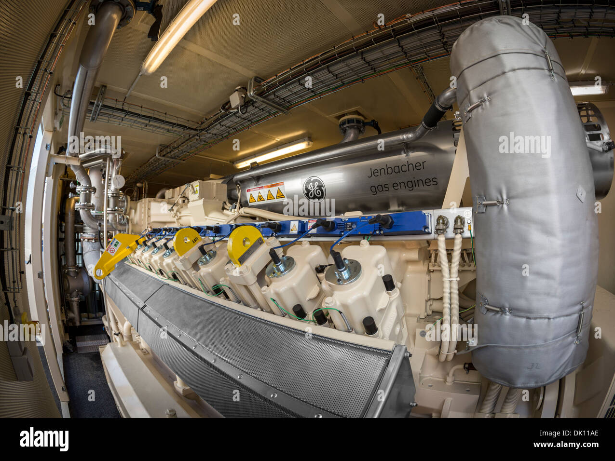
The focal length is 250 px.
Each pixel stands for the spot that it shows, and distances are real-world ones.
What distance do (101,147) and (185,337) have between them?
14.1ft

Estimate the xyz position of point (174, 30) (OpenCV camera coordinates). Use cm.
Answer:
(-99, -149, 185)

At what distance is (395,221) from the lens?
1.31 meters

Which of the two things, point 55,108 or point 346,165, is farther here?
point 55,108

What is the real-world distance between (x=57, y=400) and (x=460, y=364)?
174 inches

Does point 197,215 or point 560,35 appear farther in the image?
point 197,215

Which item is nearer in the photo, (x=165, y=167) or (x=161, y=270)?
(x=161, y=270)

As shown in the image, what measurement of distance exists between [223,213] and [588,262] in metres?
3.05

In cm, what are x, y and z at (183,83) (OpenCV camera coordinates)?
(-143, -169, 287)

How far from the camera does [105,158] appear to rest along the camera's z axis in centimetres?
401

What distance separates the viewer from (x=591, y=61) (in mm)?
2179

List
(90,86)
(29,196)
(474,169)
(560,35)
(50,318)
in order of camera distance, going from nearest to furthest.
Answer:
(474,169)
(560,35)
(90,86)
(29,196)
(50,318)

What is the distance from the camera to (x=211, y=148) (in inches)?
185

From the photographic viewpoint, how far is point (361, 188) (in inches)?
84.0

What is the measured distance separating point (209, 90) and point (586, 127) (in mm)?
3308

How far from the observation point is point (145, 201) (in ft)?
14.4

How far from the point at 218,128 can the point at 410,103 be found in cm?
251

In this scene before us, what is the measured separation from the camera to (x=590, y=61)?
2181mm

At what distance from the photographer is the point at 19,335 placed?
104cm

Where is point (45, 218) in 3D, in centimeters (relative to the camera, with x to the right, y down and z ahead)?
(-373, -18, 357)

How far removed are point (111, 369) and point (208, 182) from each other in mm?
2197

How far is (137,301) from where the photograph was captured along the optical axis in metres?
2.30

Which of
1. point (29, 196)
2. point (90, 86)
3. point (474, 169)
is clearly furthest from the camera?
point (29, 196)
